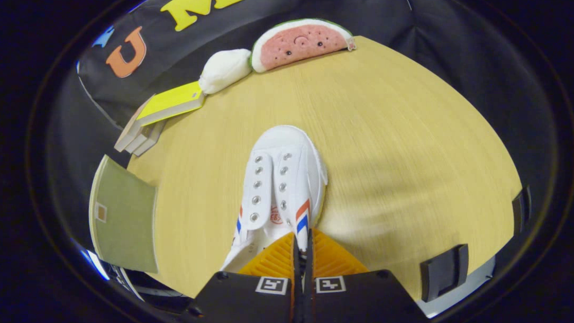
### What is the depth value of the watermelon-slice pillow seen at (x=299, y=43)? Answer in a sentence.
The watermelon-slice pillow seen at (x=299, y=43) has a depth from the camera of 345 mm.

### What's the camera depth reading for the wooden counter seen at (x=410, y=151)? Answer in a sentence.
The range from the camera to the wooden counter seen at (x=410, y=151) is 179 mm.

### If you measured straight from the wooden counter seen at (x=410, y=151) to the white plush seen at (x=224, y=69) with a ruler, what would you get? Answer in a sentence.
The vector from the wooden counter seen at (x=410, y=151) to the white plush seen at (x=224, y=69) has a length of 514 mm.

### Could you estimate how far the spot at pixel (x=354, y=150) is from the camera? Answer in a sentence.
The spot at pixel (x=354, y=150) has a depth from the camera of 212 mm.

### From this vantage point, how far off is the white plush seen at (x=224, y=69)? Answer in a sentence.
The camera depth at the white plush seen at (x=224, y=69) is 409 mm.

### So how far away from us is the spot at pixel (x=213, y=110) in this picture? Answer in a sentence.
In this image, the depth of the spot at pixel (x=213, y=110) is roughly 421 mm.

